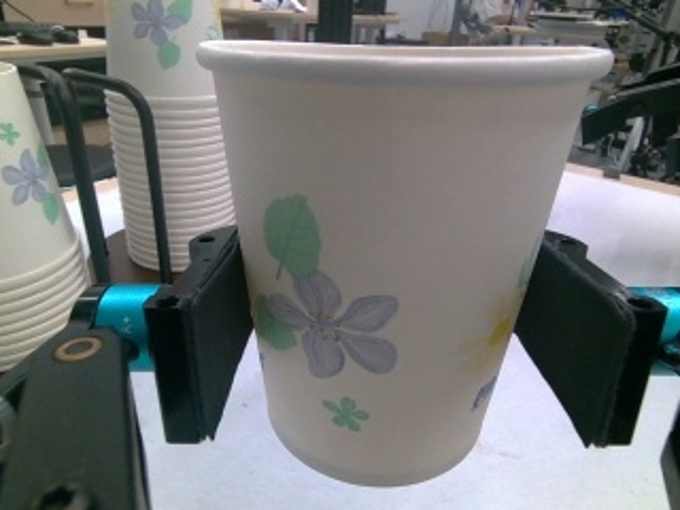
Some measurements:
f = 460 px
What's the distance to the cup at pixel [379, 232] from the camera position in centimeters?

approx. 6.6 centimetres

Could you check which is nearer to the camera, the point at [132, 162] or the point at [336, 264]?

the point at [336, 264]

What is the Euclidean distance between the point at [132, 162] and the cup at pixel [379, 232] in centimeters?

approx. 23.3 centimetres

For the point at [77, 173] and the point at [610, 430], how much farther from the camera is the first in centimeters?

approx. 13.5 centimetres

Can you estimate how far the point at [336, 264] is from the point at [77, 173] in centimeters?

approx. 18.7 centimetres

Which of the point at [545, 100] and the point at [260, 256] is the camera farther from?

the point at [260, 256]

